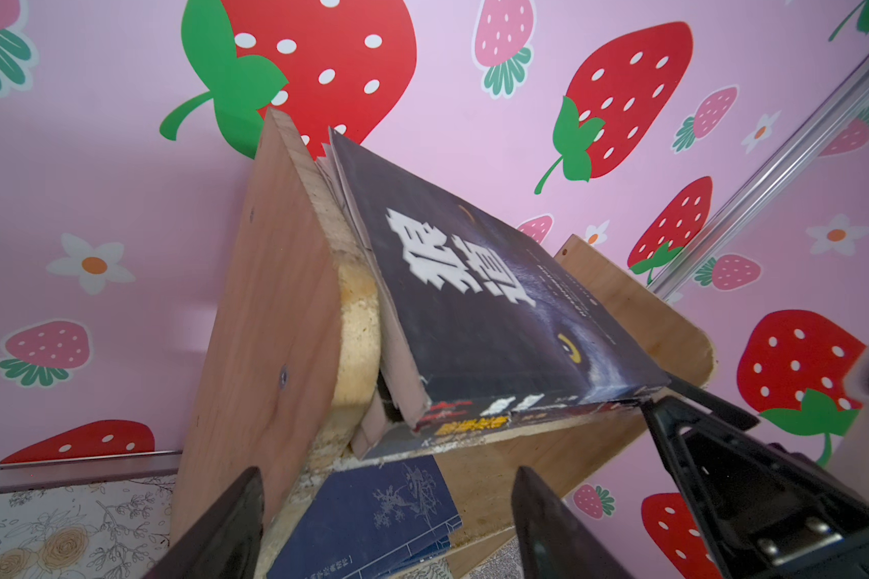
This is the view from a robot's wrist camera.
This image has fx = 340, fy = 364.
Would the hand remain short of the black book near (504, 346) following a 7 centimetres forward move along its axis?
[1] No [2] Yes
1
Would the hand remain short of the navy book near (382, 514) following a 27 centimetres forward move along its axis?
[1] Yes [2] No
2
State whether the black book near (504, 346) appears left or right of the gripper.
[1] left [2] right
2
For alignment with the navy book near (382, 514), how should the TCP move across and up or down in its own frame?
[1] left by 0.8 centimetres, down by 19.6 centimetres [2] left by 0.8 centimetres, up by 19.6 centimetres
1
